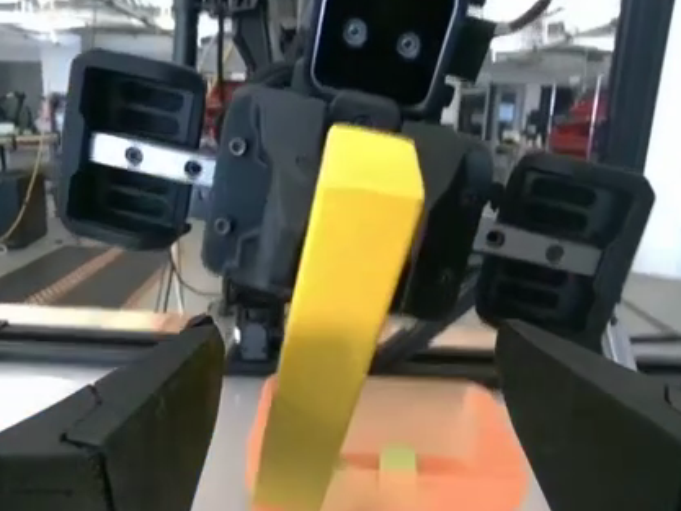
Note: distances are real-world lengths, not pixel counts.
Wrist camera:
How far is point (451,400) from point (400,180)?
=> Just about 411 millimetres.
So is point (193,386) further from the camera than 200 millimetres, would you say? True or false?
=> false
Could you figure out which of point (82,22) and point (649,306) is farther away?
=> It would be point (82,22).
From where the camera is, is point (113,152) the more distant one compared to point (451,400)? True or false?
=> false
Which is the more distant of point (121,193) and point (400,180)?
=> I'd go with point (121,193).
